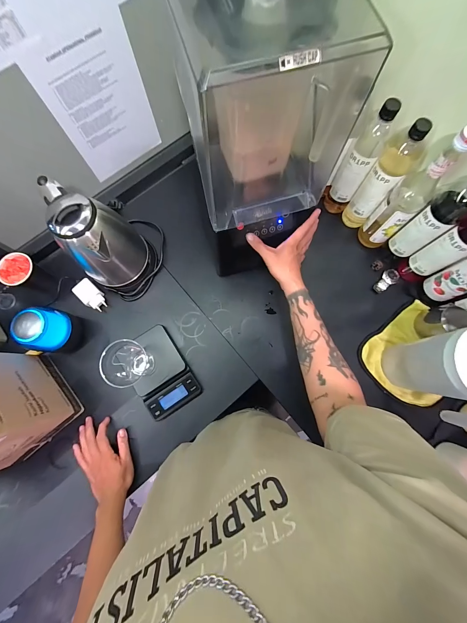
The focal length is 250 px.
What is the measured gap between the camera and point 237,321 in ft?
2.13

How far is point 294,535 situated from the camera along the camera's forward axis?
195 millimetres

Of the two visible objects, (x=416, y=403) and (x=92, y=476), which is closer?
(x=92, y=476)

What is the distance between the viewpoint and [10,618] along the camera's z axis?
48.87 inches

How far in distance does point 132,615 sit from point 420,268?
2.449 ft

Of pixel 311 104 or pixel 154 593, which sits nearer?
pixel 154 593

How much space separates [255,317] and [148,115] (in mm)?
587

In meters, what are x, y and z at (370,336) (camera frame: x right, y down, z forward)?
(0.344, 0.063, 0.639)

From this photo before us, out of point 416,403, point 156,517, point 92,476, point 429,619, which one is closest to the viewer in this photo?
point 429,619

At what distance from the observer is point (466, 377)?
46.4cm

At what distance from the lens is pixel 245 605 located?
0.16 meters

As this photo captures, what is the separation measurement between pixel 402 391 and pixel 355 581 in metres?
0.56

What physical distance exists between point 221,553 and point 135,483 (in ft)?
1.51

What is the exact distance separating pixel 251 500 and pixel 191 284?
52.4 cm

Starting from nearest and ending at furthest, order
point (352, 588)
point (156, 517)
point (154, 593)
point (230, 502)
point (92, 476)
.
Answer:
point (352, 588)
point (154, 593)
point (230, 502)
point (156, 517)
point (92, 476)

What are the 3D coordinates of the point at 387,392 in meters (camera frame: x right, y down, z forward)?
(0.365, 0.193, 0.604)

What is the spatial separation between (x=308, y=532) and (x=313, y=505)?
0.02 meters

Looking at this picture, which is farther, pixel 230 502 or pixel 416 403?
pixel 416 403

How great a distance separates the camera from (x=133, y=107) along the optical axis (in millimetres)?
619

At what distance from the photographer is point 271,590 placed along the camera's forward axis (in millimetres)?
166

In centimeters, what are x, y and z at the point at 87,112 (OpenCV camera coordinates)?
(-32.4, -44.2, 56.7)

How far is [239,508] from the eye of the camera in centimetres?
23.5

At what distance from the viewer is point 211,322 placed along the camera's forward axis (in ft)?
2.12
